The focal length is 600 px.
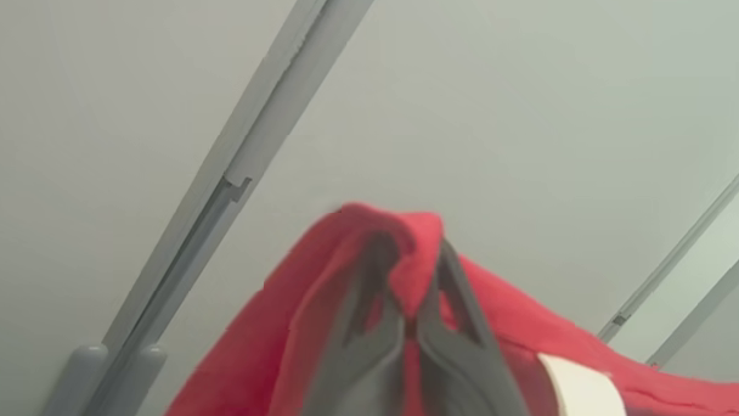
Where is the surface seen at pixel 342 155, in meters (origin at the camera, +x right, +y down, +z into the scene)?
(-0.031, -0.064, 0.721)

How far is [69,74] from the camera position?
1.728 ft

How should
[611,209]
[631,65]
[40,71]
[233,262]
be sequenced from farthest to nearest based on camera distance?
[611,209] → [631,65] → [233,262] → [40,71]

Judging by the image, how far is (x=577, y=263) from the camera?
1.133 metres

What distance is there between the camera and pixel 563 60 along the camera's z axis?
32.00 inches

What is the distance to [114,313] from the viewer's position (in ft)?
2.250

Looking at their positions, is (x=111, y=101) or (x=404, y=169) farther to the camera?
(x=404, y=169)

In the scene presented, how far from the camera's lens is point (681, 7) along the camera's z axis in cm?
86.9

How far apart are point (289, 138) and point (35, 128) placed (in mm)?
242

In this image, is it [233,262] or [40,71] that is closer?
[40,71]

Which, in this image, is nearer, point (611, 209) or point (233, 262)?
point (233, 262)

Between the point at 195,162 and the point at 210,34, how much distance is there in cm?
13.5

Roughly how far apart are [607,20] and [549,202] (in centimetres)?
31.4

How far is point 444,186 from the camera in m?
0.839

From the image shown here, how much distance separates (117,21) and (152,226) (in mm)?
219

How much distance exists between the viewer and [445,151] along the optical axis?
80.5 cm

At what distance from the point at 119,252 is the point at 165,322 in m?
0.127

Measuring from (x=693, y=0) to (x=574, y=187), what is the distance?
343 millimetres

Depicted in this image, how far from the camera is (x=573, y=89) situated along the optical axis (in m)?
0.855

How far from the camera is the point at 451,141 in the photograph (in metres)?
0.799

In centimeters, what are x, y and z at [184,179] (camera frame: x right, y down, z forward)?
(-19.1, -3.0, 63.8)

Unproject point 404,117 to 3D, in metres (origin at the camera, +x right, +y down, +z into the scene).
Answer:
(0.043, -0.112, 0.734)

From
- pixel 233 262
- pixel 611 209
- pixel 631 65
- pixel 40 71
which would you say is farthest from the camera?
pixel 611 209
